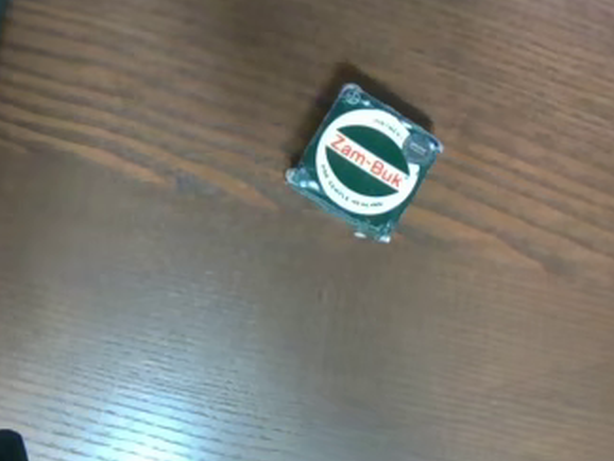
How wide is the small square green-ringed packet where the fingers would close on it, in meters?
approx. 0.060 m
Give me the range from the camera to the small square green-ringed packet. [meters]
approx. 0.325 m
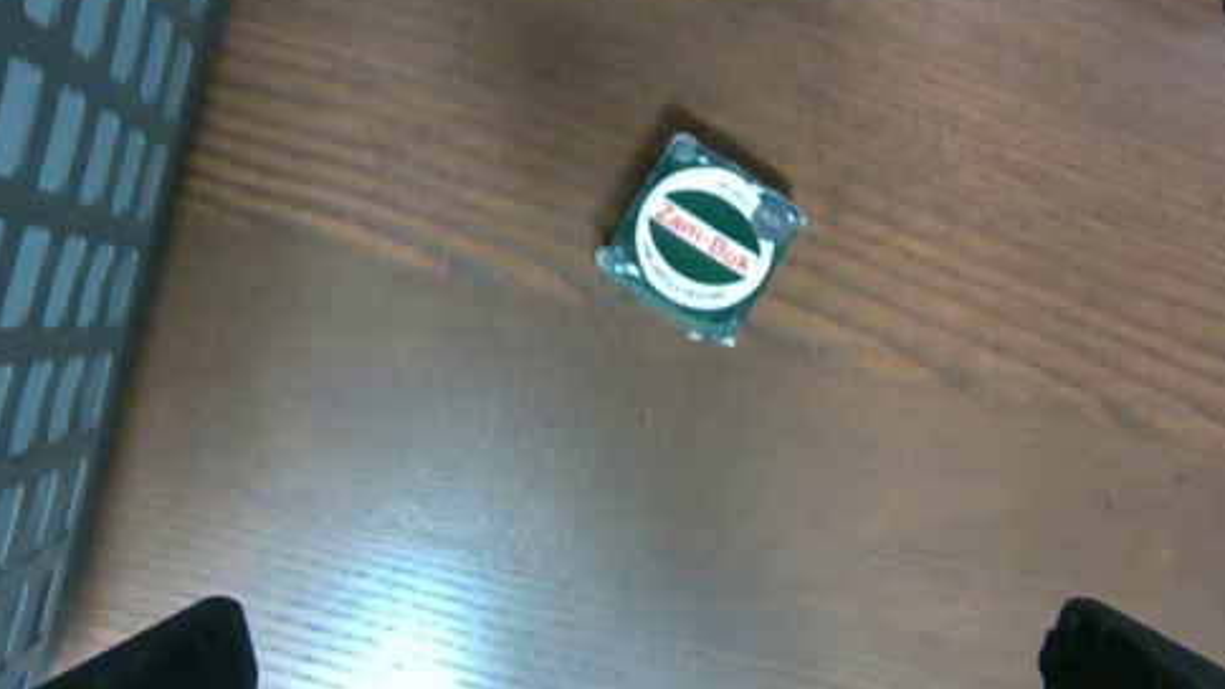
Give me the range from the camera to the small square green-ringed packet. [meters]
approx. 0.324 m
